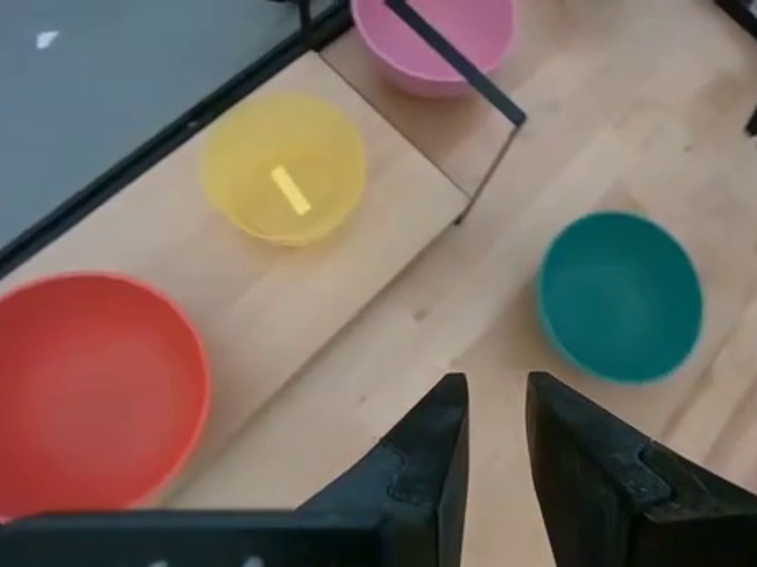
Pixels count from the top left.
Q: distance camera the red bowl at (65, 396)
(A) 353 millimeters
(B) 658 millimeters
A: (A) 353 millimeters
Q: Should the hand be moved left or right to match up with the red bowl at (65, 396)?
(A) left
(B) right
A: (A) left
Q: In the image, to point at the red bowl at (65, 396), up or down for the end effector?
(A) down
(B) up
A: (A) down
